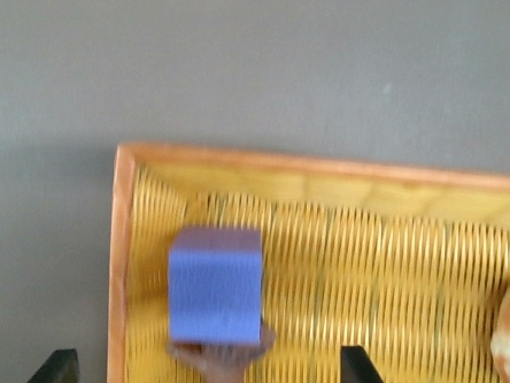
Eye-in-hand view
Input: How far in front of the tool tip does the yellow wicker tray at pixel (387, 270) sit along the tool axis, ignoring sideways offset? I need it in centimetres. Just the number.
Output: 17.2
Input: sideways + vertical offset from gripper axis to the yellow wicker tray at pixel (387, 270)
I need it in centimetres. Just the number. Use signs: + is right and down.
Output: +12.5, +2.1
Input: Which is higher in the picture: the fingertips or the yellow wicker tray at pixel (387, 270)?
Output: the yellow wicker tray at pixel (387, 270)
